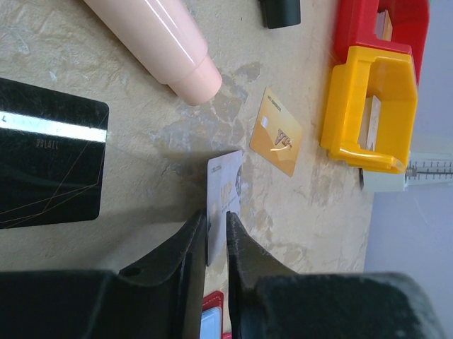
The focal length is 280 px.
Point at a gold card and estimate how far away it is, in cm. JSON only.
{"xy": [277, 133], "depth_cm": 24.8}
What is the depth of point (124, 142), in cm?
13.3
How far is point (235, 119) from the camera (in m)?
0.20
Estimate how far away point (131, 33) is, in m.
0.11
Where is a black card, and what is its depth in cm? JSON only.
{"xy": [52, 131], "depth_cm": 10.9}
